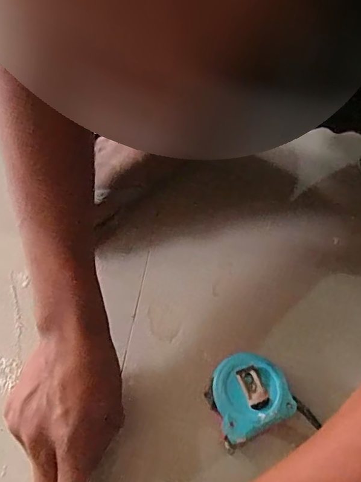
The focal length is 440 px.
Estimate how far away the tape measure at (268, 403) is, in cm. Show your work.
Endpoints: (204, 394), (321, 426)
Real size ≈ 10.4 cm
Apparent size = √((321 − 204)² + (426 − 394)²) = 121 px
Depth = focal length × real size / apparent size = 440 × 10.4 / 121 = 37.8 cm
